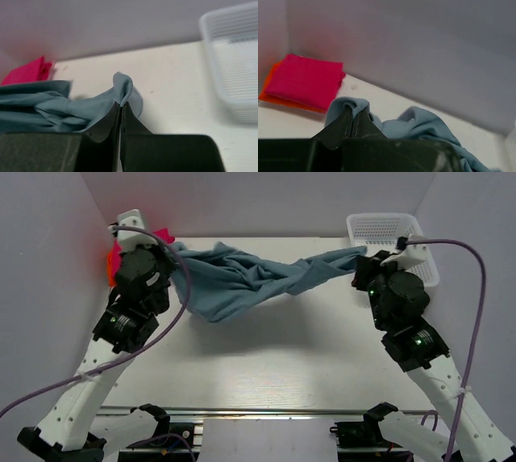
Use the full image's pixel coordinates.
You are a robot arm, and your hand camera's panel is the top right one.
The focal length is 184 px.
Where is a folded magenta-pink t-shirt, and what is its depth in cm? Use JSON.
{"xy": [306, 79], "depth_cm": 59.4}
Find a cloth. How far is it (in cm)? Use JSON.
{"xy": [353, 107], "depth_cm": 13.3}
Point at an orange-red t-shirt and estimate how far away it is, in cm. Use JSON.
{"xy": [270, 96], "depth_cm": 56.5}
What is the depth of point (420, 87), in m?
0.722
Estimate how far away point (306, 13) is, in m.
0.629
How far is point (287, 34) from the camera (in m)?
0.705
